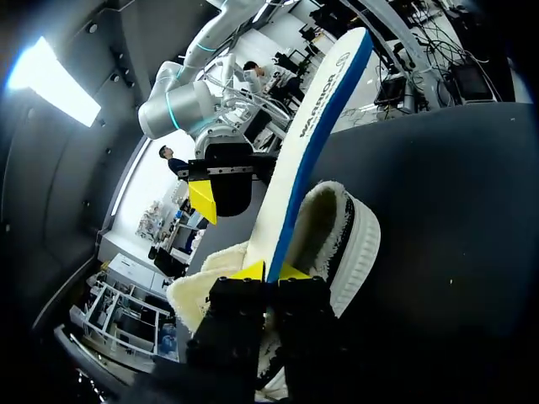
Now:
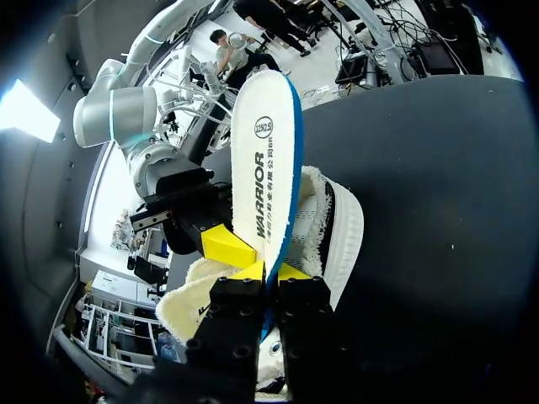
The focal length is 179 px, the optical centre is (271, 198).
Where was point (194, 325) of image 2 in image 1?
[199, 311]
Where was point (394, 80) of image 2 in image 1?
[431, 104]
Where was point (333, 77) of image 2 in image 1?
[373, 97]
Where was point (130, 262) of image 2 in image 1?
[152, 251]
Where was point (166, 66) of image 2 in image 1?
[210, 71]
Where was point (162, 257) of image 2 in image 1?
[185, 254]
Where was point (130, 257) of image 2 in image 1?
[153, 248]
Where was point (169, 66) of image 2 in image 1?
[213, 71]
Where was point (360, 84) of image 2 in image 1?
[397, 107]
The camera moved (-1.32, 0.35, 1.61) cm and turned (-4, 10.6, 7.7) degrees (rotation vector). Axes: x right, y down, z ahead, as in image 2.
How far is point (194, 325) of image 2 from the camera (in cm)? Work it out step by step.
Same point in image 1: (199, 311)
Lens distortion: too large to triangulate
Estimated depth ≈ 9.1 cm
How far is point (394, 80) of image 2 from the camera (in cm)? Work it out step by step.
Same point in image 1: (431, 104)
Lens distortion: too large to triangulate
Estimated depth ≈ 67.9 cm
